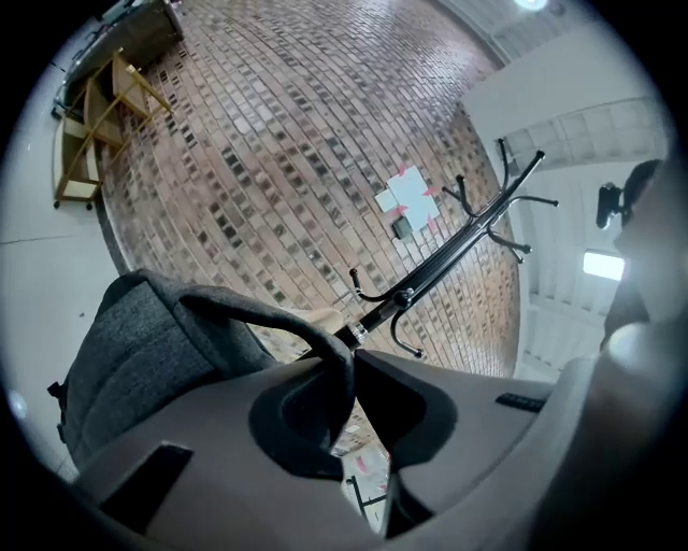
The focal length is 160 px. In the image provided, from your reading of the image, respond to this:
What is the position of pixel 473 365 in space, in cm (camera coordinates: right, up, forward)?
(128.6, -90.7, 125.3)

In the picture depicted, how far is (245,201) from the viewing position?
0.609 meters

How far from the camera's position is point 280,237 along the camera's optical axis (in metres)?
0.676

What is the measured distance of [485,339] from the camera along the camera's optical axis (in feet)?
3.944

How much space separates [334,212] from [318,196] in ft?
0.336

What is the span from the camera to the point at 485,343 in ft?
4.005

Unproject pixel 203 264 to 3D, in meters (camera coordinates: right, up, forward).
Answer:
(-0.659, 0.051, 0.615)

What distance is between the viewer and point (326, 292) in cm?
77.2

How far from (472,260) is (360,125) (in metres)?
1.086

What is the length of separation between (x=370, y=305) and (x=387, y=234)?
0.378 m

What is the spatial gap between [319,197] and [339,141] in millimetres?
302

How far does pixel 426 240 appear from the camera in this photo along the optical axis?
844mm

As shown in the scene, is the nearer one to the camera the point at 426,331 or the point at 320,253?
the point at 320,253

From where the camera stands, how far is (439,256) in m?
0.322

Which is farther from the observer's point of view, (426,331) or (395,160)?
(426,331)

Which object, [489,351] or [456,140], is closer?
[456,140]

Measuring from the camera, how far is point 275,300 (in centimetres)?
72.4

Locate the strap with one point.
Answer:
(283, 315)
